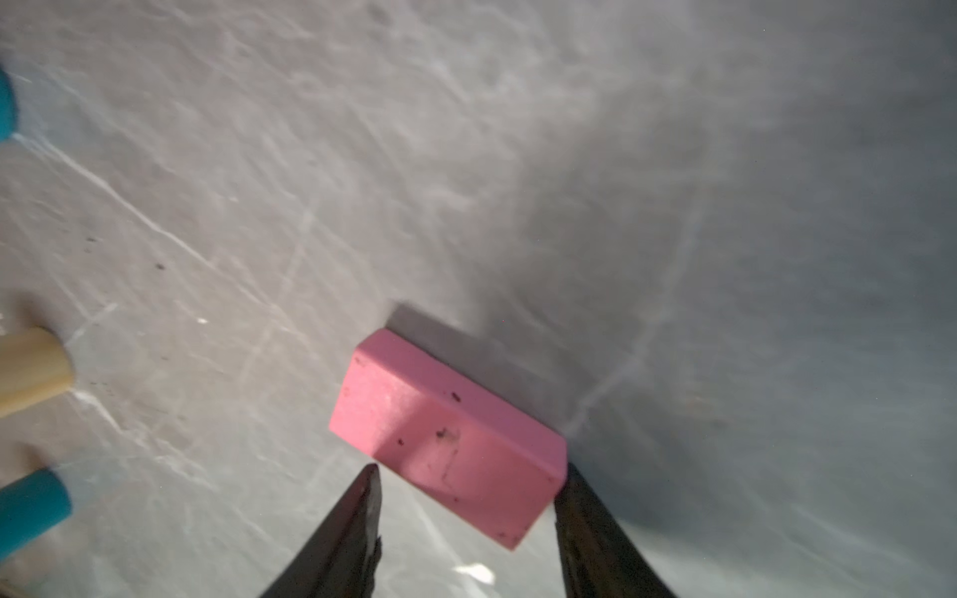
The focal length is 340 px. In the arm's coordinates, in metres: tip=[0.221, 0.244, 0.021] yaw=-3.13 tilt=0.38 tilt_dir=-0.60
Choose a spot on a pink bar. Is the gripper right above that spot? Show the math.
Pink bar: pixel (450, 439)
Where the gripper would land: (464, 481)
Gap right in the picture ≈ -0.002 m
Gap up in the picture ≈ 0.016 m
Picture right, in the arm's axes = (cos(yaw), sin(yaw)) = (cos(-3.13), sin(-3.13)) = (-1.000, -0.012)
Picture up, in the arm's axes = (-sin(yaw), cos(yaw)) = (0.012, -1.000)
Move = gap right × picture right + gap up × picture up = -0.002 × (-1.000, -0.012) + 0.016 × (0.012, -1.000) = (0.002, -0.016) m
Target = tip + move = (0.221, 0.244) + (0.002, -0.016) = (0.223, 0.228) m
Distance to move = √(0.002² + (-0.016)²) = 0.016 m
Lined up (within 0.02 m)? 0.016 < 0.02, so yes
